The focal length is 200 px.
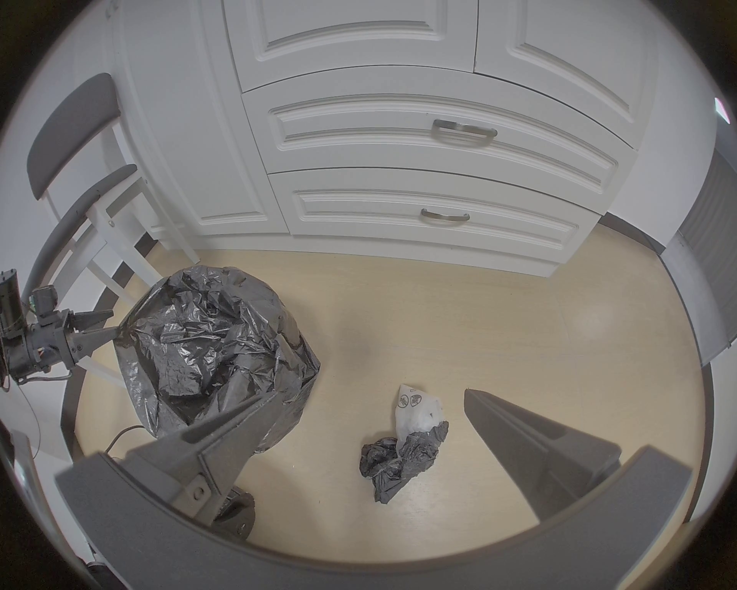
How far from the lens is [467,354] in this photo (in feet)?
1.318

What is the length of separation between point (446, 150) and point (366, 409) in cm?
50.0

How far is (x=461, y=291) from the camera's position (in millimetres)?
493

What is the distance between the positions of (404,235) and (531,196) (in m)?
0.302

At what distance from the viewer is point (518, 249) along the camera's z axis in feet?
1.427

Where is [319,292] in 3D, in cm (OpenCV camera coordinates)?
(-12.9, -0.7, 51.5)

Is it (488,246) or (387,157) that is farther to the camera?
(488,246)

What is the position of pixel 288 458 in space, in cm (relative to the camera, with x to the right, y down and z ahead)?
(-15.2, 31.0, 29.7)

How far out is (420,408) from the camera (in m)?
0.285

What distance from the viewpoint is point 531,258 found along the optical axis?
0.455 metres

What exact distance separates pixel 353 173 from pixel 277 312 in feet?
1.027

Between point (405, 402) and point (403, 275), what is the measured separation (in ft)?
1.054

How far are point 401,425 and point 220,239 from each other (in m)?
0.774

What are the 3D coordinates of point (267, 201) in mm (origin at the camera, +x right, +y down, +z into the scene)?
(-255, -237, 442)

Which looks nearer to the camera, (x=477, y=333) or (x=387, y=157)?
(x=387, y=157)

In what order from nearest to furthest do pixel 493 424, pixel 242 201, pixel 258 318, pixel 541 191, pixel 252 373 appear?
pixel 493 424 → pixel 252 373 → pixel 258 318 → pixel 541 191 → pixel 242 201

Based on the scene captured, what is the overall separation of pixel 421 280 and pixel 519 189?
1.041 feet

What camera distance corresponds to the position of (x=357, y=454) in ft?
0.998

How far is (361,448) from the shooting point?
31.1cm

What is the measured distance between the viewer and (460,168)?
31.4cm

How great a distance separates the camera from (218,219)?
509 millimetres

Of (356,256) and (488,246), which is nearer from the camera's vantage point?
(488,246)

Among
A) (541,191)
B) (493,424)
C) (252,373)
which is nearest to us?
(493,424)
